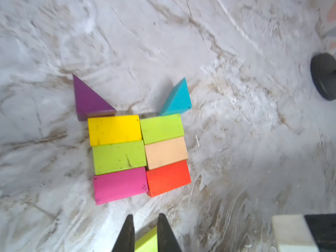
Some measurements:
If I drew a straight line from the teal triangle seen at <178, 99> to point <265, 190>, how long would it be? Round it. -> The distance is about 22 cm.
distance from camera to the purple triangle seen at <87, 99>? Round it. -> Depth: 15 cm.
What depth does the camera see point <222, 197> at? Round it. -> Roughly 24 cm from the viewpoint.
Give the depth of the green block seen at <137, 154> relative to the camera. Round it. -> 18 cm.
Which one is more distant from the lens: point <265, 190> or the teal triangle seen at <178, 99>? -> It would be point <265, 190>.
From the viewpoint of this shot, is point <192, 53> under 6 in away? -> No.
